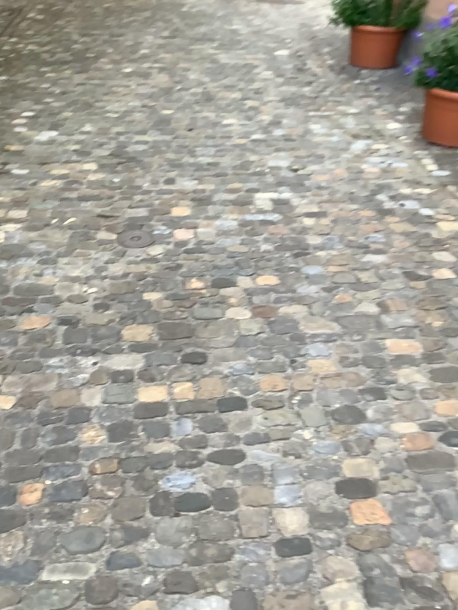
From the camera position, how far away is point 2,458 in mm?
1872

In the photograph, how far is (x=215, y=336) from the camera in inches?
94.7

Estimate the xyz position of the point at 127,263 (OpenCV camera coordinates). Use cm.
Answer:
(-47, -19, 283)

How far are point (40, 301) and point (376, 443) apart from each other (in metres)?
1.46

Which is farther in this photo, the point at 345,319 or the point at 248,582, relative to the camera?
the point at 345,319

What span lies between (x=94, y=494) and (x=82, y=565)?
0.74 ft

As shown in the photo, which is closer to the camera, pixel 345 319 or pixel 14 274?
pixel 345 319

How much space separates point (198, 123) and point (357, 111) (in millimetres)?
1257

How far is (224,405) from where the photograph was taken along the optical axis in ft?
6.88

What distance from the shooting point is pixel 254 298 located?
2.63m

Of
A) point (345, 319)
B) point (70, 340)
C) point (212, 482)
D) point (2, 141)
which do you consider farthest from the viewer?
point (2, 141)

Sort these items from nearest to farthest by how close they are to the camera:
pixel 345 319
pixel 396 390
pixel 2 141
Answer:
pixel 396 390, pixel 345 319, pixel 2 141

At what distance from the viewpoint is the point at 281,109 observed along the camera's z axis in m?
4.73

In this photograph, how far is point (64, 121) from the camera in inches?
172

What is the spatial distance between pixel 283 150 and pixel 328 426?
2.44 meters

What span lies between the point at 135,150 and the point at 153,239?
116 cm

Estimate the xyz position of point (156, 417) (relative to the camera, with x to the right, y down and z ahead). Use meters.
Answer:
(-0.24, 0.37, 2.04)

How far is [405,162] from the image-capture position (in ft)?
13.0

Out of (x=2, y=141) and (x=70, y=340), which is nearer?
(x=70, y=340)

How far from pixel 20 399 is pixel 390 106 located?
3896mm

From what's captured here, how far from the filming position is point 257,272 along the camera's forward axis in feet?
9.21

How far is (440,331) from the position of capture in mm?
2479

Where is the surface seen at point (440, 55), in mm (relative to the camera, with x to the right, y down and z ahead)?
(1366, -1606, 4066)
